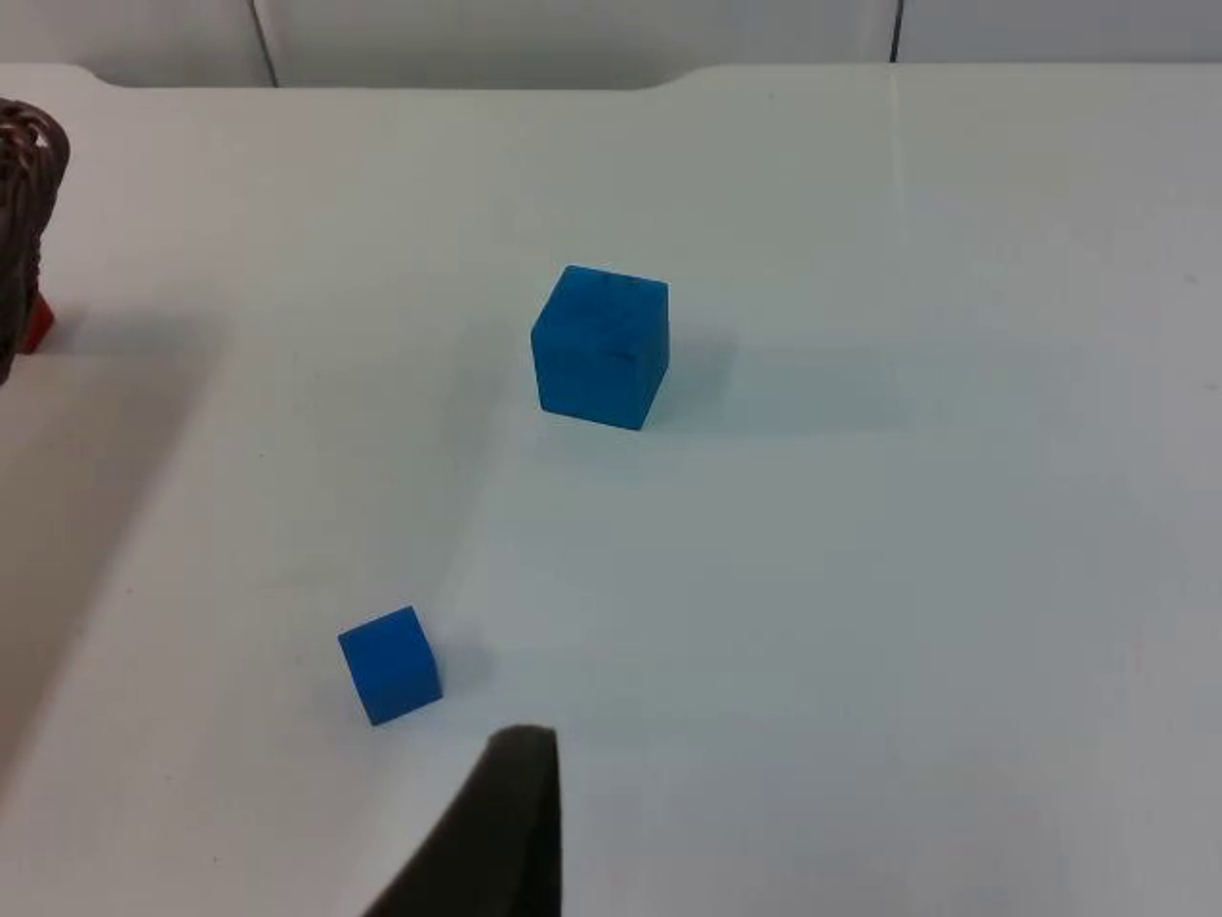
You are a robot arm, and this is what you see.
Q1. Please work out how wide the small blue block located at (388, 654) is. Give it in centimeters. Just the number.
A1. 2.9

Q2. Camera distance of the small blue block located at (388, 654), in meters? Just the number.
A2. 0.426

